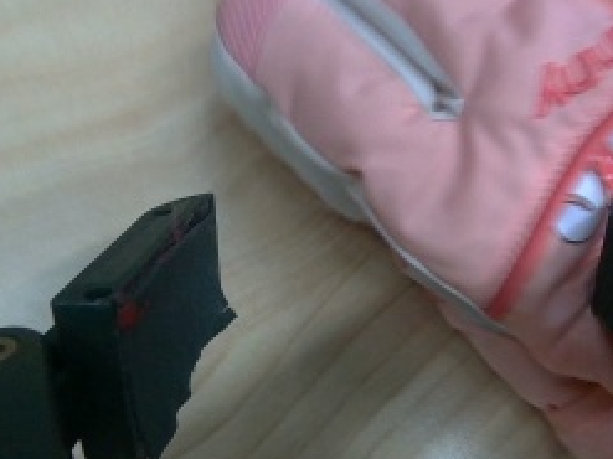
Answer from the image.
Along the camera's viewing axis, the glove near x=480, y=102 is 91 mm out.
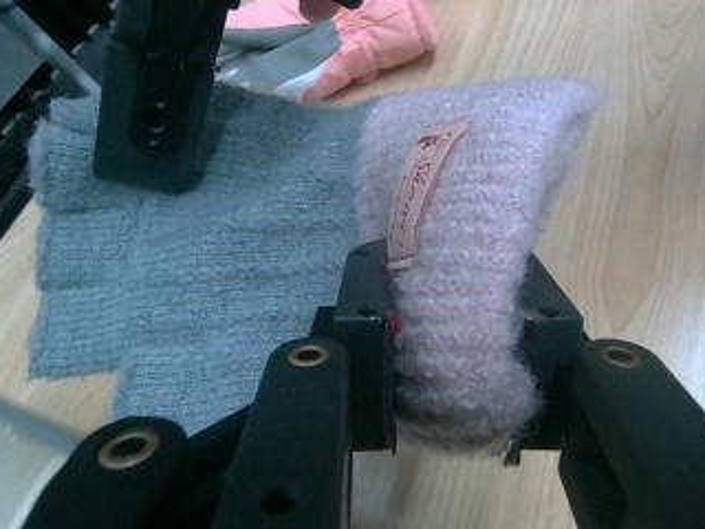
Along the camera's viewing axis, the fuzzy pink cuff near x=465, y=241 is 86 mm out.
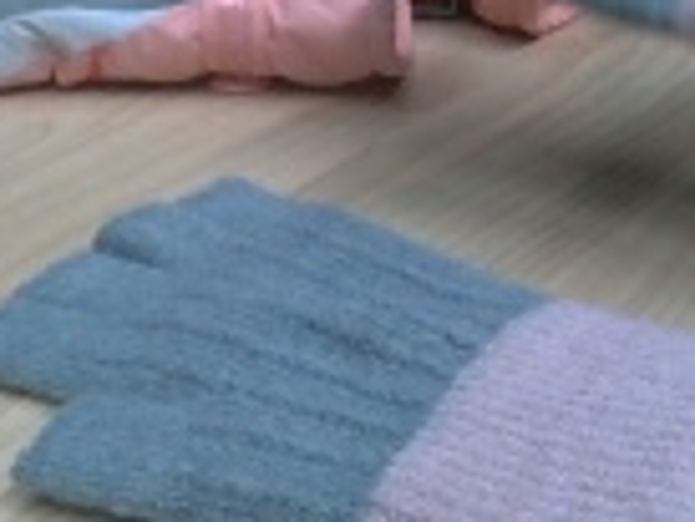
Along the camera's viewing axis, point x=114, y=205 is 302 mm out.
